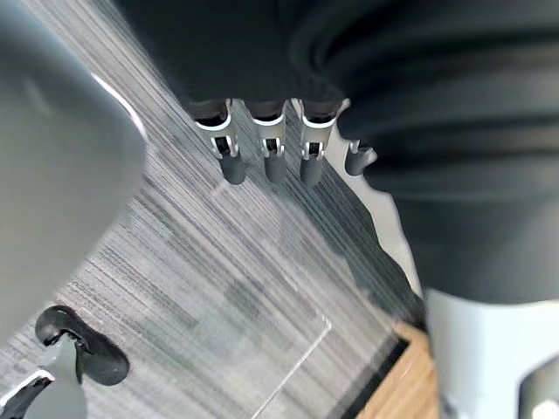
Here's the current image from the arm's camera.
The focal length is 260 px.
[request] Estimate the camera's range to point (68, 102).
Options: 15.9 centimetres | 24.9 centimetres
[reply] 15.9 centimetres
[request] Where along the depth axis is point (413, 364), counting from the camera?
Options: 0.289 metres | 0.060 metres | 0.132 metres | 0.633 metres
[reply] 0.633 metres
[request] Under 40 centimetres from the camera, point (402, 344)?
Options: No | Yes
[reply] No
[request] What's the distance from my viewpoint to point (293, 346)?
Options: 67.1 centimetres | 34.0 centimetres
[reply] 67.1 centimetres
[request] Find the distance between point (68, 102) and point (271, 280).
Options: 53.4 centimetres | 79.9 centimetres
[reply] 53.4 centimetres
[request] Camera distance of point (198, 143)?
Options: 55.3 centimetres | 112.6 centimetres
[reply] 55.3 centimetres
